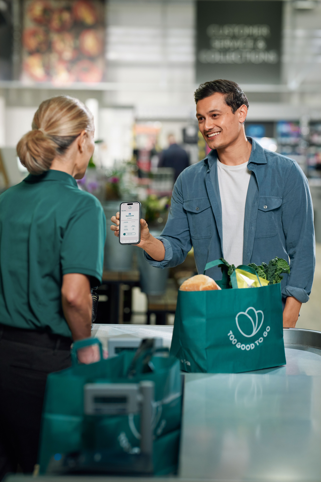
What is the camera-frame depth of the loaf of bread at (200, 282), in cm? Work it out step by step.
Edge pixels: (179, 289), (220, 288)
Real span across the line of sight ≈ 12.1 cm
Span in the image = √((220 - 179)² + (289 - 288)²) = 41 px
Focal length ≈ 1050 px
Depth = focal length · real span / span in the image = 1050 · 12.1 / 41 = 309.9 cm
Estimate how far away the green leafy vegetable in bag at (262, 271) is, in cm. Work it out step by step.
Edge pixels: (221, 271), (290, 269)
Real span across the line of sight ≈ 20.6 cm
Span in the image = √((290 - 221)² + (271 - 269)²) = 69 px
Depth = focal length · real span / span in the image = 1050 · 20.6 / 69 = 313.5 cm
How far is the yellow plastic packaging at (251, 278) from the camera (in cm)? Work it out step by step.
Edge pixels: (237, 283), (269, 281)
Real span across the line of sight ≈ 9.4 cm
Span in the image = √((269 - 237)² + (283 - 281)²) = 32 px
Depth = focal length · real span / span in the image = 1050 · 9.4 / 32 = 308.4 cm
